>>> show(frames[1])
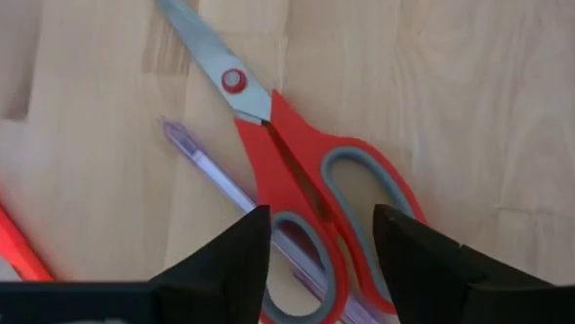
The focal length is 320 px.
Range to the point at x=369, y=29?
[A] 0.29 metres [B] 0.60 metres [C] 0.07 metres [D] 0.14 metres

D

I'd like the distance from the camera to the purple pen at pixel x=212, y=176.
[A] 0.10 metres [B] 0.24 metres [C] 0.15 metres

C

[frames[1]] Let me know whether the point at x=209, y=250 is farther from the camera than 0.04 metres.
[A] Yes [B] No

A

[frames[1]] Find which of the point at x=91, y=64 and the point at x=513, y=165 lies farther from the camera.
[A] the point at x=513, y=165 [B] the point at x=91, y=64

B

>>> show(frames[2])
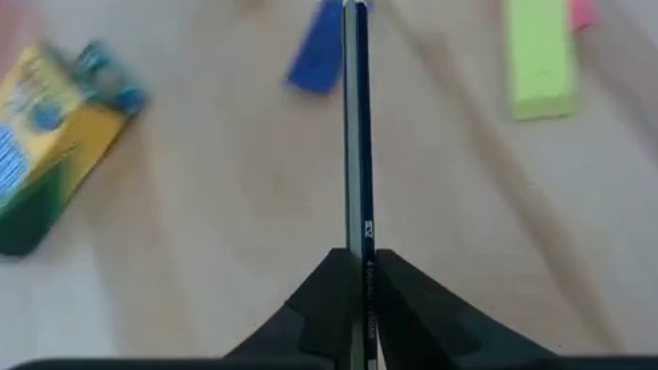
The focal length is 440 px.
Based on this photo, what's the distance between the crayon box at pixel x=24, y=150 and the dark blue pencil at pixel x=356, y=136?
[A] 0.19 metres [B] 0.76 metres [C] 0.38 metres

A

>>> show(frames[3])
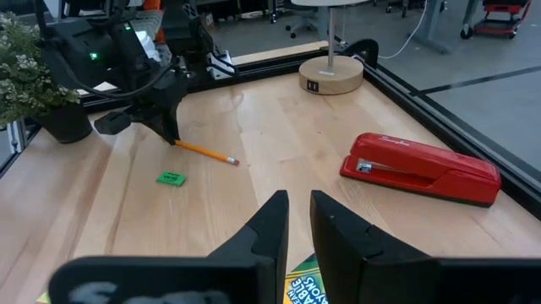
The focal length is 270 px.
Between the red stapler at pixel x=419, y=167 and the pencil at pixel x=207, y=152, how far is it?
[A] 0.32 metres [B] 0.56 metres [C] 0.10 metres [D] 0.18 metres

A

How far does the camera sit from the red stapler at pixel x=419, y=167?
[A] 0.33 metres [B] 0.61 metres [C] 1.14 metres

A

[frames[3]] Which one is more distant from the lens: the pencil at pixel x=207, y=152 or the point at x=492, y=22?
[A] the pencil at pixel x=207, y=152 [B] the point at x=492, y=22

B

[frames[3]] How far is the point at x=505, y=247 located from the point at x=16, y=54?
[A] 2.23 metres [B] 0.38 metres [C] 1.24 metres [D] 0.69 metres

D

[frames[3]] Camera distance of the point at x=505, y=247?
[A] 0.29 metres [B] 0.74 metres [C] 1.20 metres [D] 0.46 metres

A

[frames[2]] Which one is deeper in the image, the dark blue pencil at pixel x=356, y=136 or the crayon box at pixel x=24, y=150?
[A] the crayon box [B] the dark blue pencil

A

